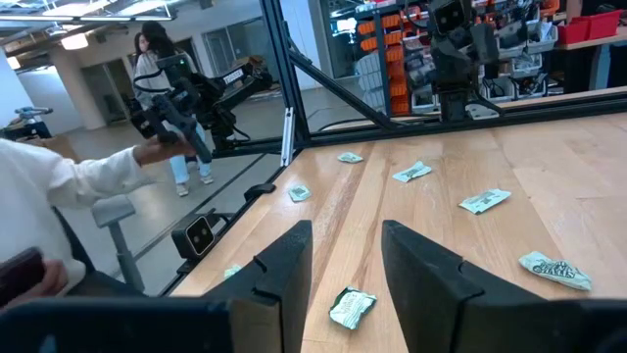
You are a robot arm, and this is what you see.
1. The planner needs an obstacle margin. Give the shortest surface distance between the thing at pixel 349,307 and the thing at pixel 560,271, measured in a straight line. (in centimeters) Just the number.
14
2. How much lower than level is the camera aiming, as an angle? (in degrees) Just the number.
23
